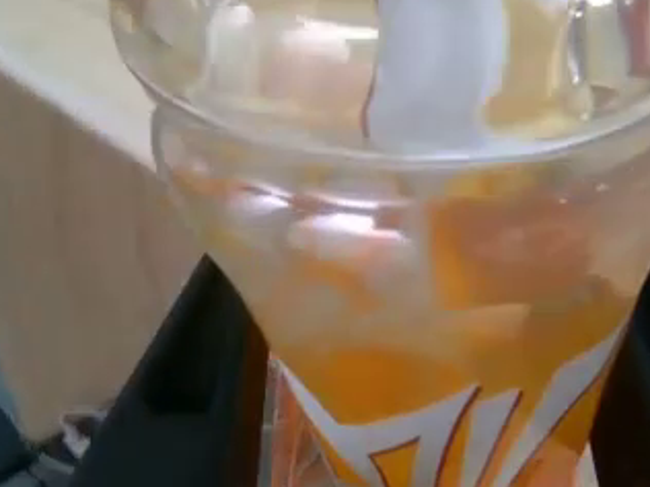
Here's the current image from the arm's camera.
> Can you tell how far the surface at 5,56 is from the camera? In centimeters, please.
55.7 centimetres
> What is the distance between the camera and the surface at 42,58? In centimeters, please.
55.5 centimetres
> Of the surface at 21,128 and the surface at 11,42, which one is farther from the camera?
the surface at 21,128
